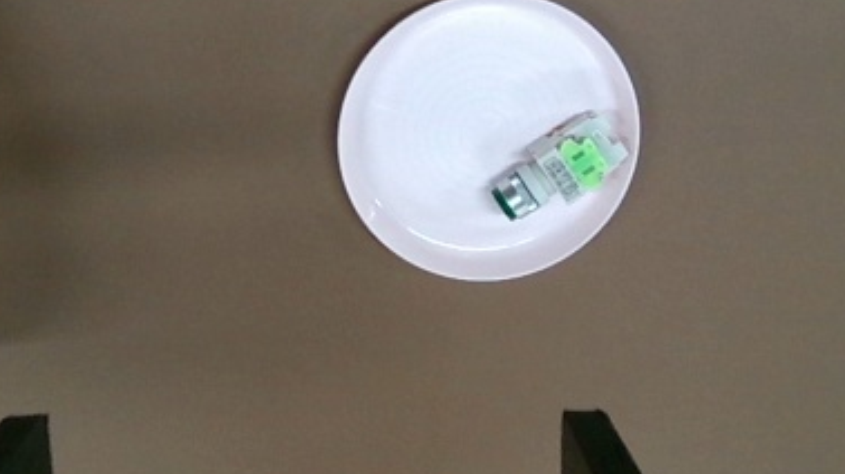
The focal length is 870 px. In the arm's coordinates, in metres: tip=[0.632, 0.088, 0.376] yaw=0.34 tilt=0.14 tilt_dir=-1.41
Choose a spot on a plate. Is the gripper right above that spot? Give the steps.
Plate: at (477, 74)
Spot straight below the gripper: (355, 56)
Error right in the picture ≈ 0.074 m
Error up in the picture ≈ -0.011 m
Picture right, in the arm's axes = (cos(yaw), sin(yaw)) = (cos(0.34), sin(0.34)) = (0.943, 0.333)
Picture up, in the arm's axes = (-sin(yaw), cos(yaw)) = (-0.333, 0.943)
Move = error right × picture right + error up × picture up = 0.074 × (0.943, 0.333) + (-0.011) × (-0.333, 0.943) = (0.073, 0.014) m
New position = tip + move = (0.632, 0.088) + (0.073, 0.014) = (0.705, 0.102) m
Distance to move = √(0.073² + 0.014²) = 0.074 m
Lined up (within 0.02 m)? 0.074 ≥ 0.02, so no
